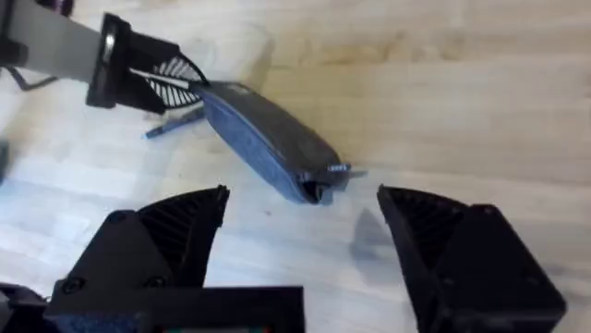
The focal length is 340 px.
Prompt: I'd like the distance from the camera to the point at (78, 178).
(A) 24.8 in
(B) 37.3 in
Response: (A)

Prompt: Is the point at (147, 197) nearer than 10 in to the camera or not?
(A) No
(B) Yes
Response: (A)

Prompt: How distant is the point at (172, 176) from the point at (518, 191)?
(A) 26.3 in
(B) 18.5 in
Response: (B)

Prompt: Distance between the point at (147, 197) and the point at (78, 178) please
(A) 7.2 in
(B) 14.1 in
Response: (A)

